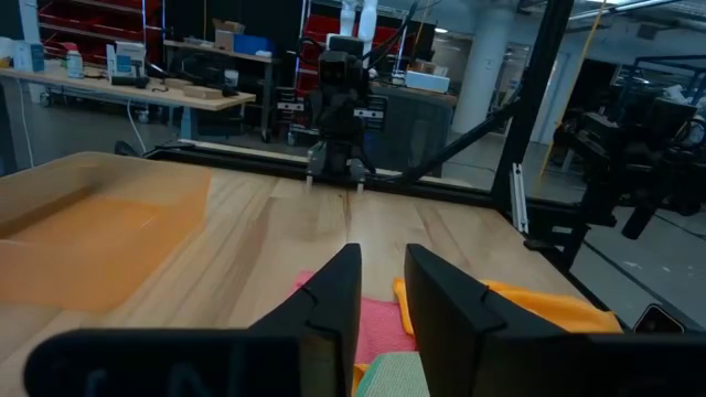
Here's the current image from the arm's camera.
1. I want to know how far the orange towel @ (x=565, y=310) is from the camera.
41.1 cm
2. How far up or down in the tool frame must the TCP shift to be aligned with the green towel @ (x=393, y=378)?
down: 14.3 cm
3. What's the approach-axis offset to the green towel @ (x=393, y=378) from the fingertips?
9.2 cm
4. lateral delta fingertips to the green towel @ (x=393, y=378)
right: 1.5 cm
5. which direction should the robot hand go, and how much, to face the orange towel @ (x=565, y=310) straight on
right: 23.2 cm, down: 20.4 cm
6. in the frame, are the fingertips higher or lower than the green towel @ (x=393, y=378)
higher
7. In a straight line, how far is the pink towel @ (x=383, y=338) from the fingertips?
24.2 cm
